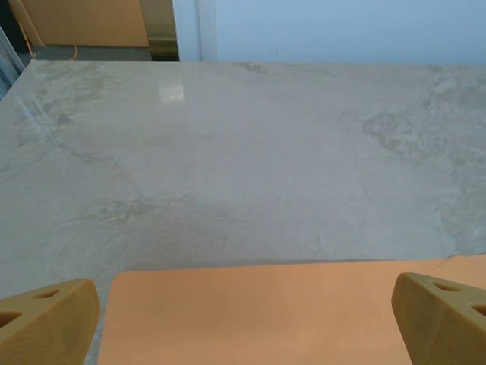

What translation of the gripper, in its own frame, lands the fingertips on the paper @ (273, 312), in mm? 24 mm right, 116 mm down, 87 mm forward
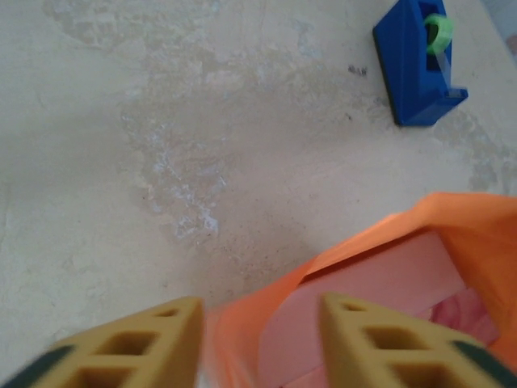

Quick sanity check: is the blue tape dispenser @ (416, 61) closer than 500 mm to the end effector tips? yep
